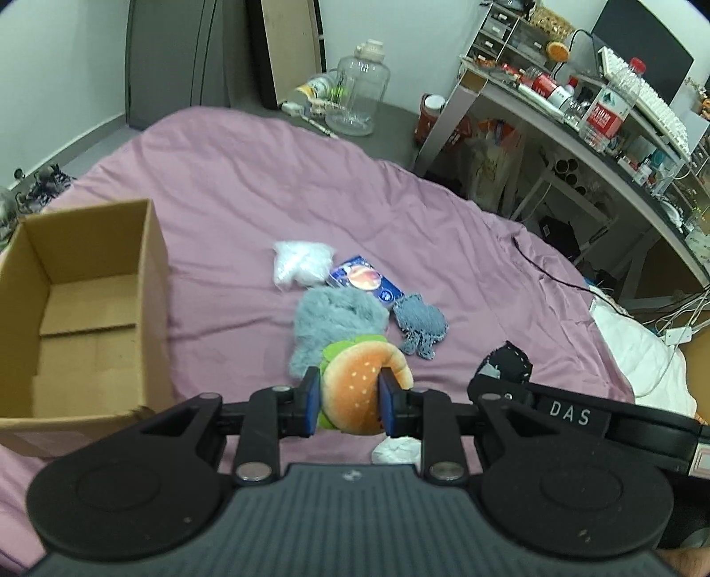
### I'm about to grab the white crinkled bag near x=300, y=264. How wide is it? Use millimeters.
63 millimeters

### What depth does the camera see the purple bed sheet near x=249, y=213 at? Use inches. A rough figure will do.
16 inches

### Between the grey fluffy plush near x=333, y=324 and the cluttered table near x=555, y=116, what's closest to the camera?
the grey fluffy plush

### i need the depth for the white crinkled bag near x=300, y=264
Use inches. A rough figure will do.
13 inches

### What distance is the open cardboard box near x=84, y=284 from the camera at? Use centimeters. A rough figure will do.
27 centimeters

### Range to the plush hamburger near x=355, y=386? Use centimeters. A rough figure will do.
13 centimeters

